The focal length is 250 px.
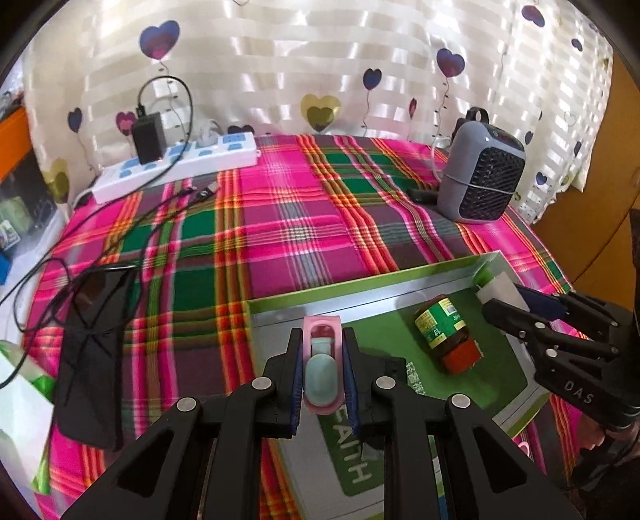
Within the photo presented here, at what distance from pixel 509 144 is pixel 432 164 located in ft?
0.655

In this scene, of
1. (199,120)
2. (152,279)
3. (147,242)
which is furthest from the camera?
(199,120)

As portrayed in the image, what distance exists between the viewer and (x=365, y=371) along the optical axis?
0.280 feet

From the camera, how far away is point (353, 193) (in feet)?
0.937

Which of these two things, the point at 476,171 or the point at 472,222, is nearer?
the point at 476,171

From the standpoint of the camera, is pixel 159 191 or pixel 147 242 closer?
pixel 147 242

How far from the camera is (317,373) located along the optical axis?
0.102 m

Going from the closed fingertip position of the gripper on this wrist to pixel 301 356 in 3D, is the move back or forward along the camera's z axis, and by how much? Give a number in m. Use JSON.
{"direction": "back", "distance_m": 0.030}

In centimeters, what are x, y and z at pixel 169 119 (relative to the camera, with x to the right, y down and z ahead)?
(-24.2, -24.8, 28.8)

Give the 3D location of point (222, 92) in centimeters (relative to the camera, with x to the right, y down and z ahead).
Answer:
(-14.8, -27.6, 28.2)

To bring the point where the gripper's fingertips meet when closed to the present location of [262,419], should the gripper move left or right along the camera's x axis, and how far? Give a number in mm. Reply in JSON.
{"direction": "left", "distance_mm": 17}

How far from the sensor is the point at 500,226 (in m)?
0.297

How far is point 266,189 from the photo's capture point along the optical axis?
269 millimetres

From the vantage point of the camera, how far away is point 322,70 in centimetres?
29.6

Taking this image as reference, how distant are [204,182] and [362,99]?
304mm

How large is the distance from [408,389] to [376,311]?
112 millimetres

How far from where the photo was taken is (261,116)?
342 mm

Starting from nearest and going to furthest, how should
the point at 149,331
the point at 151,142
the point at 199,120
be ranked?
the point at 149,331, the point at 151,142, the point at 199,120

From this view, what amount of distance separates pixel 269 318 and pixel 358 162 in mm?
281

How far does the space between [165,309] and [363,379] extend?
0.521 ft

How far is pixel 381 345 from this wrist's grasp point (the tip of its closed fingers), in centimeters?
6.0

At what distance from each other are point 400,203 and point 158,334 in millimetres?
281

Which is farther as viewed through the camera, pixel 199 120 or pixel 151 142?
pixel 199 120

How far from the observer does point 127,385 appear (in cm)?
12.3

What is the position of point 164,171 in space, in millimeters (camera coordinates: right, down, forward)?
(-200, -130, 253)

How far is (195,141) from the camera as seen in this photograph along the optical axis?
0.972ft

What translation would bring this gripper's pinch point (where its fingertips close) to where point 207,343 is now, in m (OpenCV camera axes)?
(-0.078, 0.015, 0.024)
